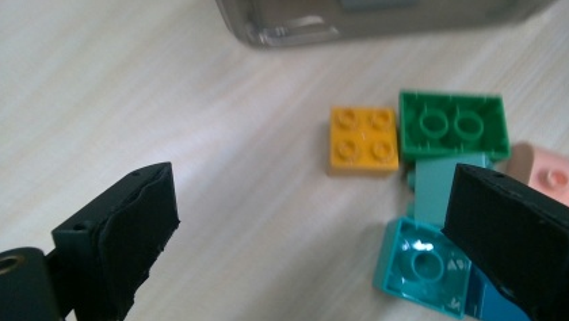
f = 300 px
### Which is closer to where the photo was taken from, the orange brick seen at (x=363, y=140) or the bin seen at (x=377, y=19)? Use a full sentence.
Looking at the orange brick seen at (x=363, y=140) and the bin seen at (x=377, y=19), what sits nearer the lens is the orange brick.

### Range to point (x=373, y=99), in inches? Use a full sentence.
The estimated depth of point (x=373, y=99) from the camera is 6.7 in.

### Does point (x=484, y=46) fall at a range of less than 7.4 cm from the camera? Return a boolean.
false

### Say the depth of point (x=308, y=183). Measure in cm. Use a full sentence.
Point (x=308, y=183) has a depth from the camera of 15.6 cm.

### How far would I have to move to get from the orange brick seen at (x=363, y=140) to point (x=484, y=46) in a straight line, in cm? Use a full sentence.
The distance of the orange brick seen at (x=363, y=140) from point (x=484, y=46) is about 10.8 cm.

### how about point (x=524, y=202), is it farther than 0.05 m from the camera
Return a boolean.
true

